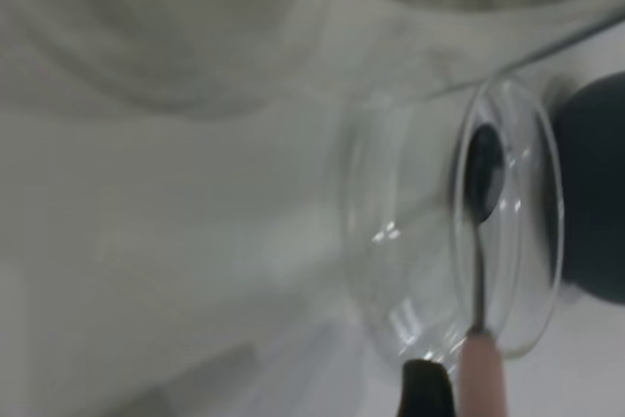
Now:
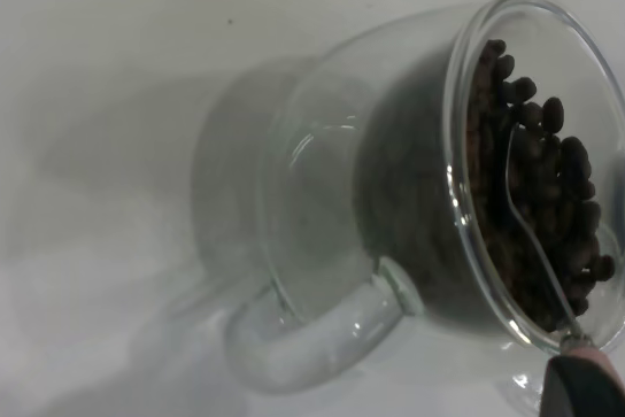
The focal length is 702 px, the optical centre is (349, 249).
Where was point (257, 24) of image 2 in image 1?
out of view
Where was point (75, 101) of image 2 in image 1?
out of view
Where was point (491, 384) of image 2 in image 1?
[376, 241]
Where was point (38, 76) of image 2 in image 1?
out of view
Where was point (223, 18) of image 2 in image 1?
out of view
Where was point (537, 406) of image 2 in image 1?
[427, 304]
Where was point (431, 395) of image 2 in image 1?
[289, 207]
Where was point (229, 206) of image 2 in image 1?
out of view
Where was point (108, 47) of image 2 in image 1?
out of view
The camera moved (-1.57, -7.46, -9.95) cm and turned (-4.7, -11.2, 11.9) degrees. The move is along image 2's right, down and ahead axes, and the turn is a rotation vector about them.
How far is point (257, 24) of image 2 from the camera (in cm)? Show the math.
Match in image 1: out of view, so can't triangulate
Estimated depth ~ 21.9 cm
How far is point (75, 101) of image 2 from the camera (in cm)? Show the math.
Match in image 1: out of view, so can't triangulate
Estimated depth ~ 17.7 cm
